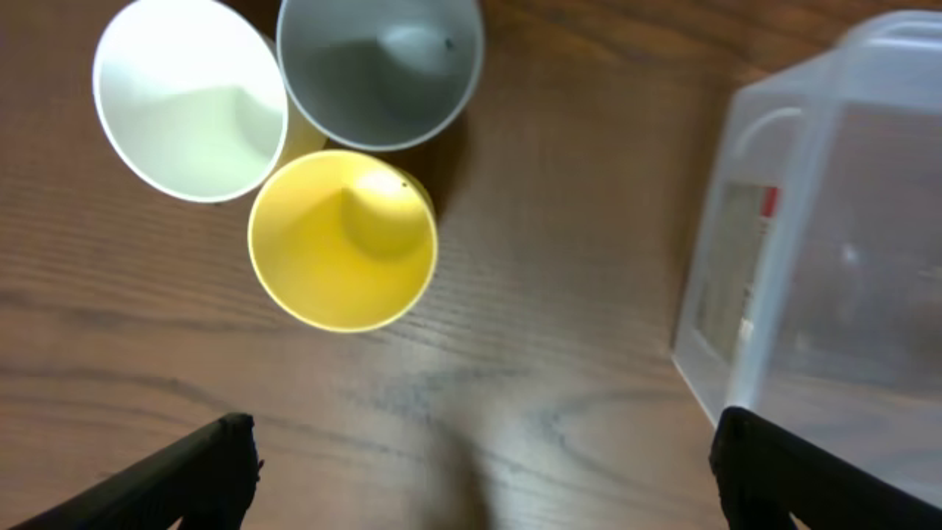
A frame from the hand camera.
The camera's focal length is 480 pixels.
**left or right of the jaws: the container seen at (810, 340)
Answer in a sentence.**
To bring the tool in line with the container seen at (810, 340), nudge it right.

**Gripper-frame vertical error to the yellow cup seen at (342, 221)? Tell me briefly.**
You'd move 2.6 cm down.

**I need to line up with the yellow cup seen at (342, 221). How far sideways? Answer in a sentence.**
The left/right gap between the gripper fingers and the yellow cup seen at (342, 221) measures 7.6 cm to the left.

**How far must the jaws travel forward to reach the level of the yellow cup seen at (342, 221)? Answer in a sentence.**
Projected onto the approach axis, the distance from the fingertips to the yellow cup seen at (342, 221) comes to 18.7 cm.

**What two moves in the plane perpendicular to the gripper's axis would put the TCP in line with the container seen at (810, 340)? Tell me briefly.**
Shift 20.0 cm to the right and 9.2 cm down.

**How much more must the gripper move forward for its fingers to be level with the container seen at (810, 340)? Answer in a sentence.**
In the gripper's forward direction, the gap from the tips to the container seen at (810, 340) measures 16.3 cm.

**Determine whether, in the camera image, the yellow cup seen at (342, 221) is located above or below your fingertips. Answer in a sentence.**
The yellow cup seen at (342, 221) appears above the fingertips in the camera image.

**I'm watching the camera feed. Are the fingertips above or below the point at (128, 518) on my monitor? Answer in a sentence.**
The fingertips appear above the point at (128, 518) in the picture.

